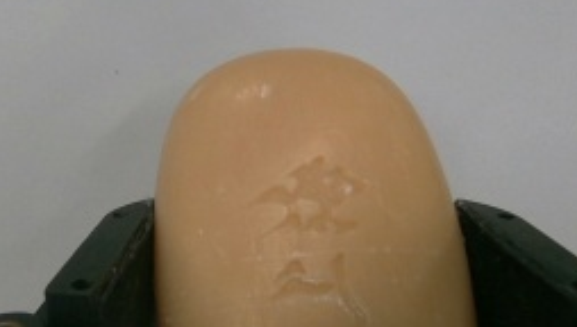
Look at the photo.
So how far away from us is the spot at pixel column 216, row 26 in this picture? 162 millimetres
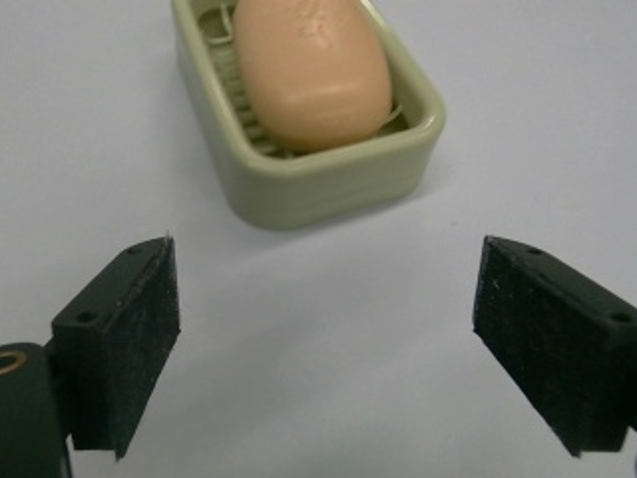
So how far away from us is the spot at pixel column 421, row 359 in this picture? 149 millimetres
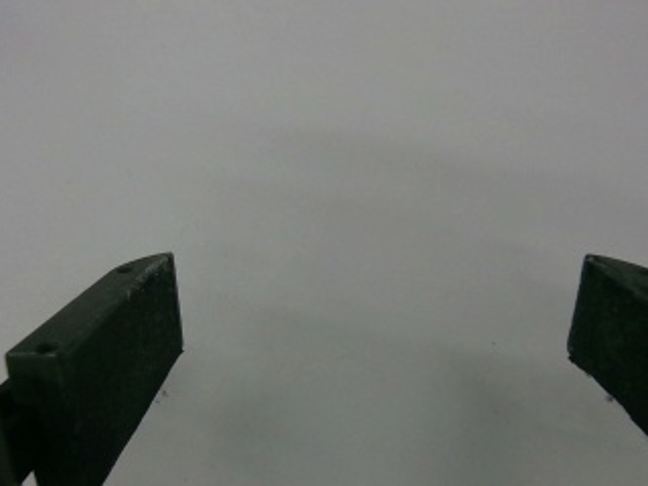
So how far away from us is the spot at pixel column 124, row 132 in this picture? 152 millimetres
